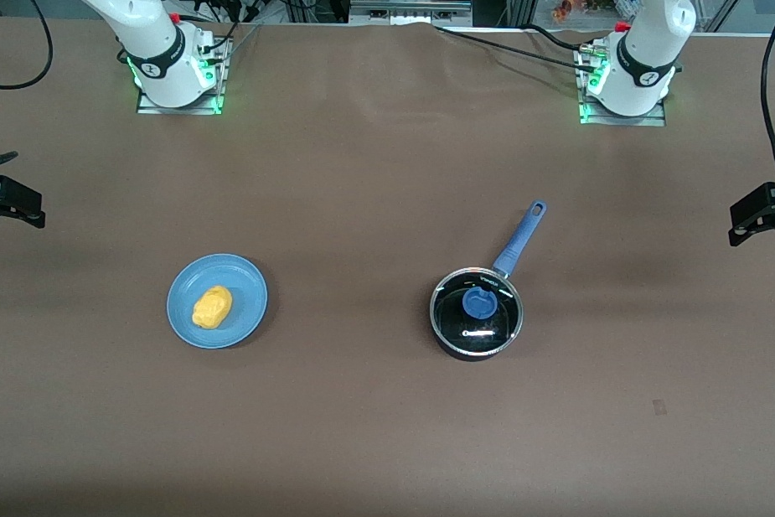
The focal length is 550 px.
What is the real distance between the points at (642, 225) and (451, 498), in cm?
69.3
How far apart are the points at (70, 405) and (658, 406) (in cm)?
111.9
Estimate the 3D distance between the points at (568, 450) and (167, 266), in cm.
87.7
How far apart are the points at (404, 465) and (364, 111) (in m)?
0.776
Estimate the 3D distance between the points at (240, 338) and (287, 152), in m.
0.435
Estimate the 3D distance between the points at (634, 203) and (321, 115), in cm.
72.3
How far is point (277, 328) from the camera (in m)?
1.089
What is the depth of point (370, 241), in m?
1.153
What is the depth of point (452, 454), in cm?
101.4
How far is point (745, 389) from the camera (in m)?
1.052
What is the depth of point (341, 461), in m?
1.009
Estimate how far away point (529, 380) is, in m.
1.056
